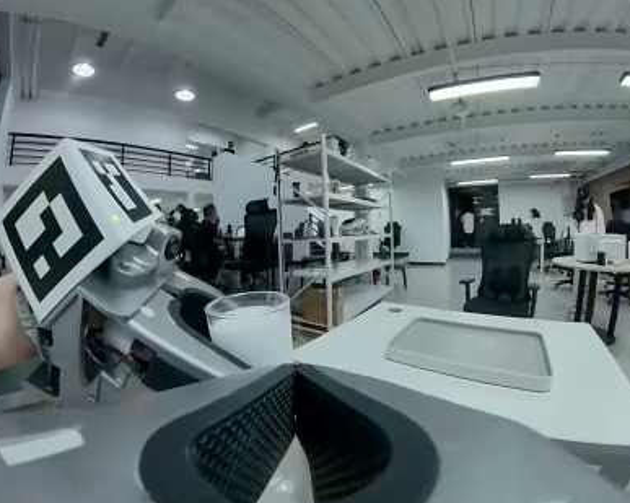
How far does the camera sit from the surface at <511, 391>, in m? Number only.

0.30

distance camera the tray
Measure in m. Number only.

0.44

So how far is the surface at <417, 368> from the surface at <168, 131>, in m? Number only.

7.36

